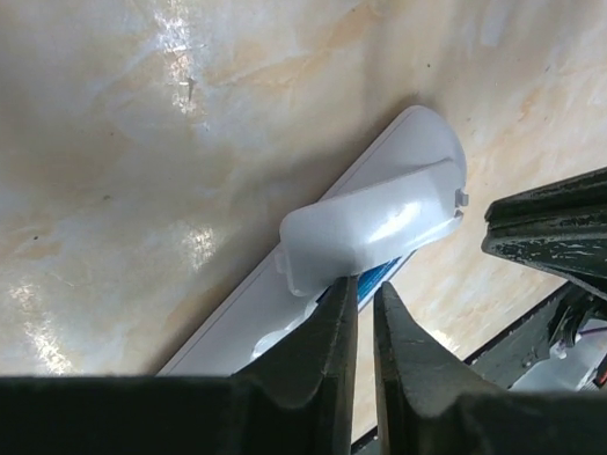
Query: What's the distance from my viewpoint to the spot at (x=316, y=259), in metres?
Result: ~0.141 metres
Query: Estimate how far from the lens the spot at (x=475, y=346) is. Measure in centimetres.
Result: ~35.2 centimetres
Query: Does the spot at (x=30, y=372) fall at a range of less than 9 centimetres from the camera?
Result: No
